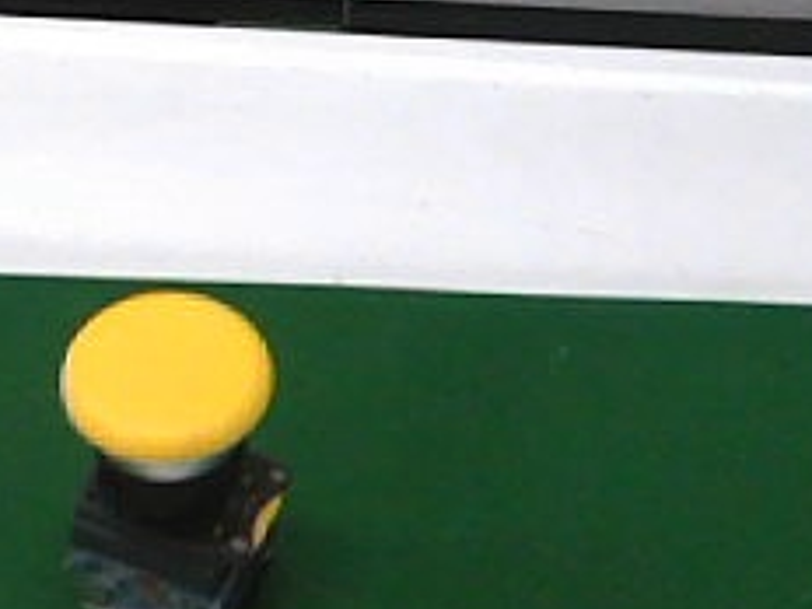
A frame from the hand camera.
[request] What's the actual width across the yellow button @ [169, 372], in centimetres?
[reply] 3.6 centimetres
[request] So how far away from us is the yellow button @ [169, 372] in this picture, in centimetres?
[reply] 30.4 centimetres
